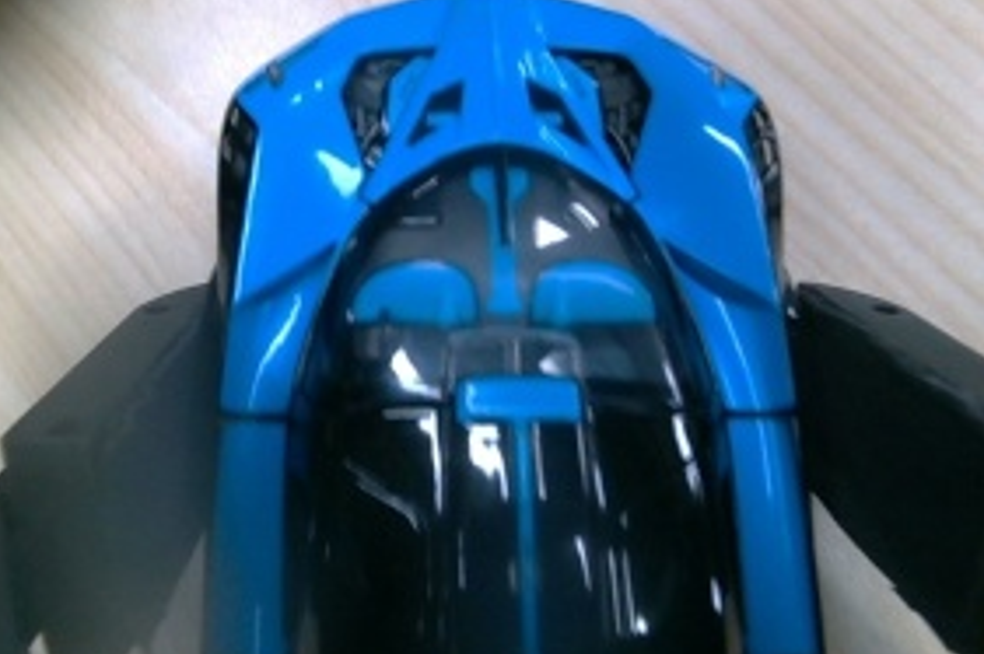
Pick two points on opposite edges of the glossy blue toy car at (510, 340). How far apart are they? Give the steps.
Real span ≈ 5.6 cm
Edge pixels: (225, 340), (786, 340)
Span in the image = 786 − 225 = 561 px
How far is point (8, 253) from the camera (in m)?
0.11
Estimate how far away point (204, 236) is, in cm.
11.2
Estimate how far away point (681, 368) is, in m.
0.07
